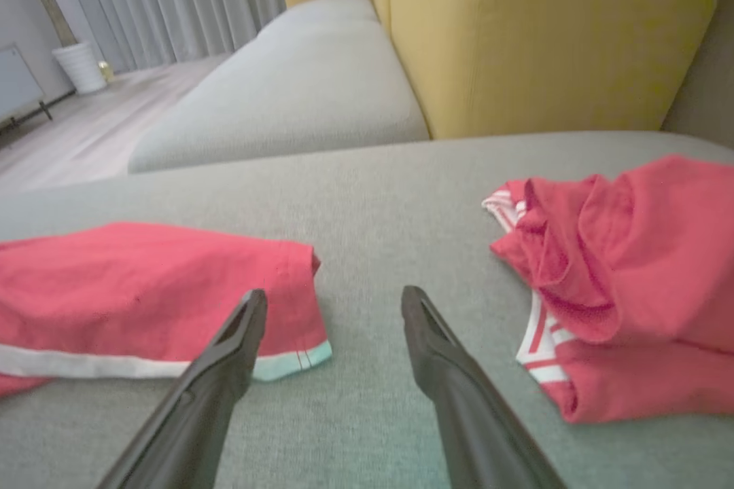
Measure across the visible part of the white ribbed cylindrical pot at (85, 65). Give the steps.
Physical size ~ 28.8 cm
Opposite edges: (66, 74), (98, 60)
Size in pixels = sqrt((98 - 66)**2 + (74 - 60)**2) = 35 px
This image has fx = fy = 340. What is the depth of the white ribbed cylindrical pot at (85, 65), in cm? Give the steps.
Distance = focal length * physical size / size in pixels = 340 * 28.8 / 35 = 279.8 cm
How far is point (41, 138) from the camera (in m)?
2.043
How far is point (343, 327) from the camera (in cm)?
19.7
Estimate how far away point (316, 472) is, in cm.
15.0
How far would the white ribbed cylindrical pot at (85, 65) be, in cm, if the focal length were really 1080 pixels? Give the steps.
Distance = focal length * physical size / size in pixels = 1080 * 28.8 / 35 = 888.7 cm
